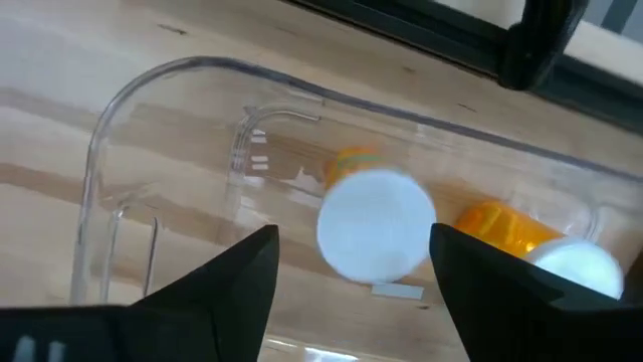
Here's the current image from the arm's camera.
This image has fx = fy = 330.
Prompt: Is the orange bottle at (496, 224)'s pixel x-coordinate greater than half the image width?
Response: Yes

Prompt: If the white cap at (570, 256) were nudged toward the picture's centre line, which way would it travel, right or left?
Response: Left

